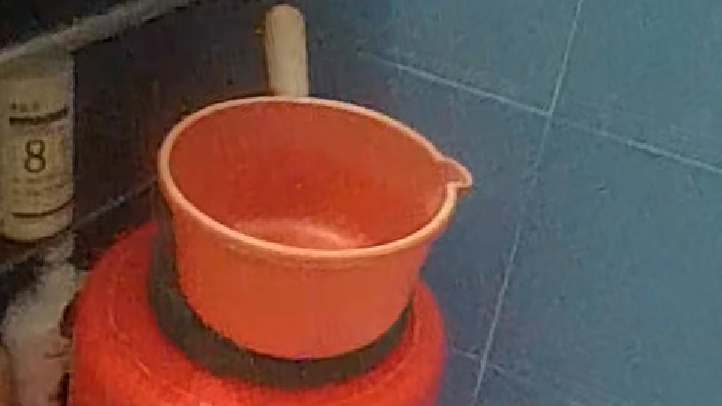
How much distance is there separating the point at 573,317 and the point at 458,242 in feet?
0.40

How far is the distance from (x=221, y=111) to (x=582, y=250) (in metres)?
0.37

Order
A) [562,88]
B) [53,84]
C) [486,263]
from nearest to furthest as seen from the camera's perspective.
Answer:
[53,84]
[562,88]
[486,263]

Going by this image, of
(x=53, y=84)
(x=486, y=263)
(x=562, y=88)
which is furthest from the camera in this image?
(x=486, y=263)

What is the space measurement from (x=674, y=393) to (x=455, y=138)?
0.29 metres

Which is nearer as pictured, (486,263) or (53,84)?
(53,84)

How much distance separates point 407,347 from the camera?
2.318 ft

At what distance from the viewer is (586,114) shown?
31.70 inches

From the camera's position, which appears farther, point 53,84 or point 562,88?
point 562,88

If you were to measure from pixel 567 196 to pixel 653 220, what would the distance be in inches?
2.90

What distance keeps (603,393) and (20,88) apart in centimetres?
56.8

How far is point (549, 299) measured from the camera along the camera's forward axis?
0.89 meters

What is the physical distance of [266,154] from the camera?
71.8 centimetres

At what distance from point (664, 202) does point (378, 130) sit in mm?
271

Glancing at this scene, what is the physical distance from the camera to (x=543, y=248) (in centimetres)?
88.0

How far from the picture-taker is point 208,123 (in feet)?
2.25

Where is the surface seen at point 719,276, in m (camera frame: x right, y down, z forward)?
(0.301, 0.062, 0.838)

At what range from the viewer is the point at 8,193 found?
2.473ft

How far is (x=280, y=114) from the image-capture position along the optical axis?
0.70m

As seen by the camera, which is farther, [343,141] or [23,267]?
[23,267]

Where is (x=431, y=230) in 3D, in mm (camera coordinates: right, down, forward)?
(42, 17, 596)

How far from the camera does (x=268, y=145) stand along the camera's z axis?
2.341 ft

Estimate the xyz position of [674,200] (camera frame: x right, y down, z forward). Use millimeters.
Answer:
(261, -2, 829)
